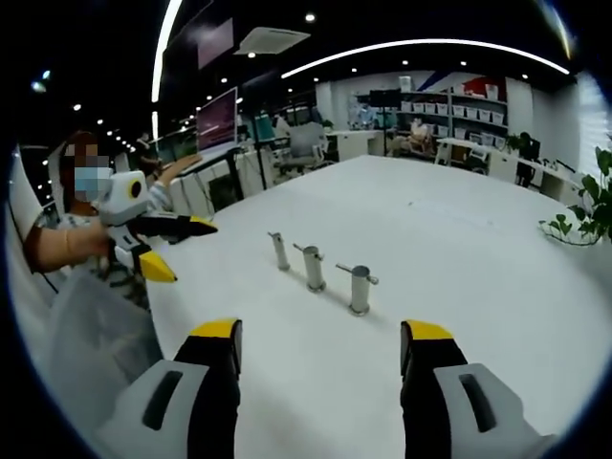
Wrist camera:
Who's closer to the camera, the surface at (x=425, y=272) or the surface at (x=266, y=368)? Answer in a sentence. In this photo, of the surface at (x=425, y=272) and the surface at (x=266, y=368), the one closer to the camera is the surface at (x=266, y=368).
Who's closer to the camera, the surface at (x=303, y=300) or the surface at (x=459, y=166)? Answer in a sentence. In this photo, of the surface at (x=303, y=300) and the surface at (x=459, y=166), the one closer to the camera is the surface at (x=303, y=300).
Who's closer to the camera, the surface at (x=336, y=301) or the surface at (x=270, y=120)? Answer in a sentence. In this photo, of the surface at (x=336, y=301) and the surface at (x=270, y=120), the one closer to the camera is the surface at (x=336, y=301).
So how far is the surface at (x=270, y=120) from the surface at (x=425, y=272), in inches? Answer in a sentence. The segment joining the surface at (x=270, y=120) and the surface at (x=425, y=272) has a length of 77.6 in.
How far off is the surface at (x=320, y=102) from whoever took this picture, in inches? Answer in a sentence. From the viewpoint of this photo, the surface at (x=320, y=102) is 214.1 in away.
